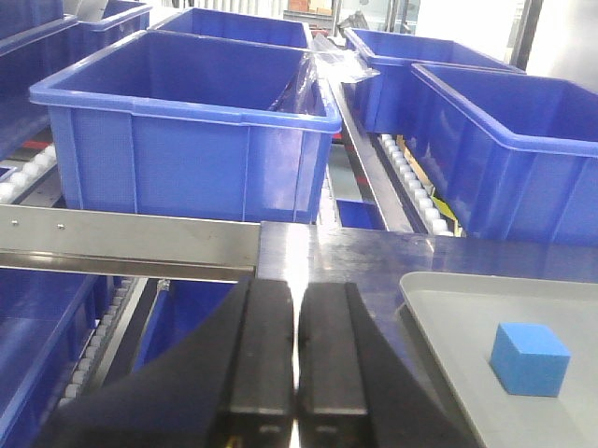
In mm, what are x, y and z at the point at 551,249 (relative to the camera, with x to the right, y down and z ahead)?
(328, 55, 578)

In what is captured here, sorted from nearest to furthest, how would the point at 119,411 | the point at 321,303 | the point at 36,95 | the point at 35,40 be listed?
the point at 119,411 < the point at 321,303 < the point at 36,95 < the point at 35,40

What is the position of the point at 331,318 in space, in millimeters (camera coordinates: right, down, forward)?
(10, 25, 100)

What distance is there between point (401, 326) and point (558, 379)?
118 millimetres

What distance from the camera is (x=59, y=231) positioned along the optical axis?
0.583m

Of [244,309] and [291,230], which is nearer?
[244,309]

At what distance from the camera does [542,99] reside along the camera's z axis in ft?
3.165

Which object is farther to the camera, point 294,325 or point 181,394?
point 294,325

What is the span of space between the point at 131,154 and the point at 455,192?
18.57 inches

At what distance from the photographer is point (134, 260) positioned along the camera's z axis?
24.05 inches

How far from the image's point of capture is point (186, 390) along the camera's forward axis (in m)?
0.071

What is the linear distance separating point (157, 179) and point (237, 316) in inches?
19.47

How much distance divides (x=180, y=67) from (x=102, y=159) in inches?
17.50

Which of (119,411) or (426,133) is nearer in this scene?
(119,411)

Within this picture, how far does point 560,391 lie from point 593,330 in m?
0.111

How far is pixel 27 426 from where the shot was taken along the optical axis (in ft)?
2.618

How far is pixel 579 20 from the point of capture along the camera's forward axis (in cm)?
118.2

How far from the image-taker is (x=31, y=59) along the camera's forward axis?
0.751 metres

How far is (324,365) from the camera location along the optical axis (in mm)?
85

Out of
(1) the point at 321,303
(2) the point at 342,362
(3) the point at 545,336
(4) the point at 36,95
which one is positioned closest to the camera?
(2) the point at 342,362

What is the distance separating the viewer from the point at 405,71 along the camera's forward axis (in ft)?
3.179

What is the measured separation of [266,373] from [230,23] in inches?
53.59

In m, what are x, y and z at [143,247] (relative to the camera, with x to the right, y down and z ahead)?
(-0.185, 0.055, 0.602)
